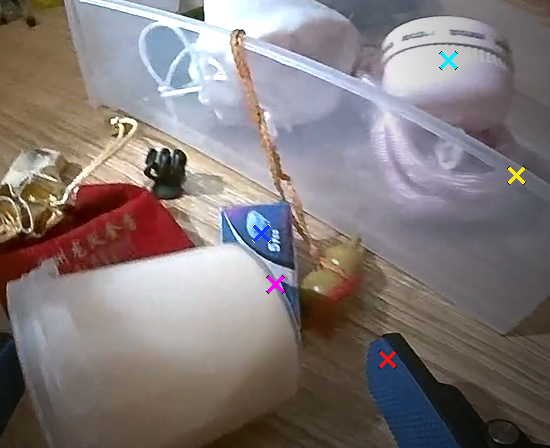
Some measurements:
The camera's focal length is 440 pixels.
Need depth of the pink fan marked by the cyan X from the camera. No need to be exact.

0.15 m

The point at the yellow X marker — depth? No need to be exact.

0.12 m

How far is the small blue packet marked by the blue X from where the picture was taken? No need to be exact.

0.16 m

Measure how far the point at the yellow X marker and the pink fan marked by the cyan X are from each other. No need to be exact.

0.06 m

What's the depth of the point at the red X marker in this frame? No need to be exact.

0.11 m

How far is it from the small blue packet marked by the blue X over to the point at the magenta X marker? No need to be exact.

0.05 m

